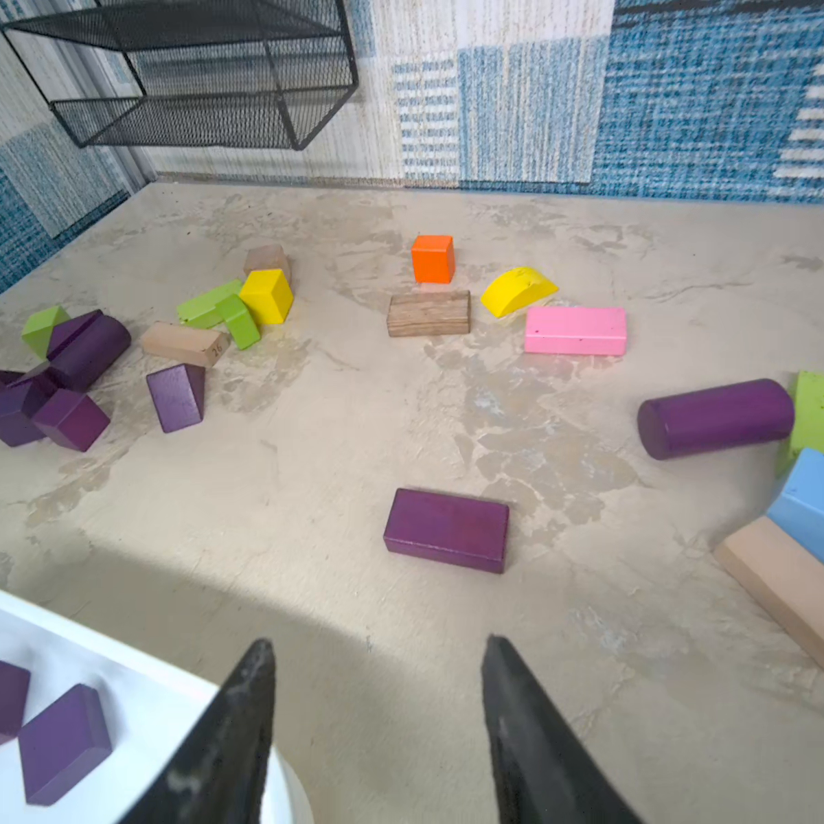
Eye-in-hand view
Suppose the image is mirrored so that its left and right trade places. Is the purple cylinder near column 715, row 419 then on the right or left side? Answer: Left.
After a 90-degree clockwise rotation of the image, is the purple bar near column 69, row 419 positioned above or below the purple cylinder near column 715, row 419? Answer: Above.
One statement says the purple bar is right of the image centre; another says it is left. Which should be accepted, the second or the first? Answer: The second.
